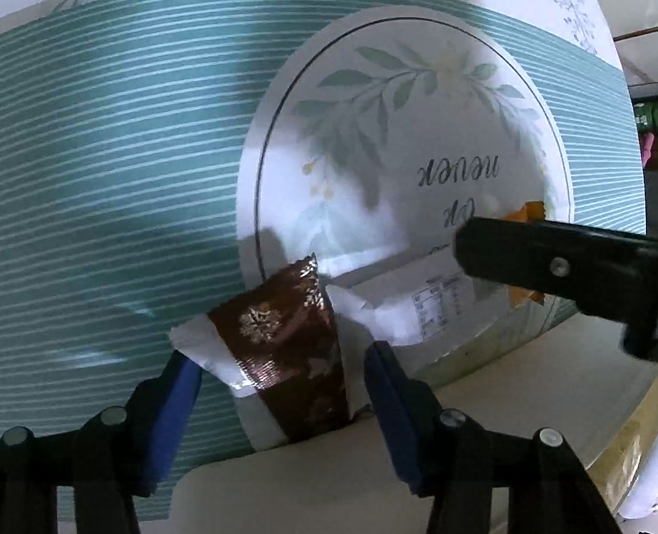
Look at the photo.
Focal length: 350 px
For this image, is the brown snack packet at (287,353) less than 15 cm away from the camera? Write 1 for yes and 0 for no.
1
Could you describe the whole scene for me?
A dark gripper reaches over a surface covered in green cloth with white stripes and a round, leafy printed design. Small wrapped packets lie near the edge, one of them brown and white. Another dark mechanical part comes in from the right, beside a packet with orange ends.
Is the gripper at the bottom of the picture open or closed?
The gripper is open, with its two jaws spread apart.
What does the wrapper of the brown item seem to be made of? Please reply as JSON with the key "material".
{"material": "shiny plastic or foil film"}
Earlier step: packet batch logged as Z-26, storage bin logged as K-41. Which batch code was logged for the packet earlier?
The packet's batch code was logged as Z-26.
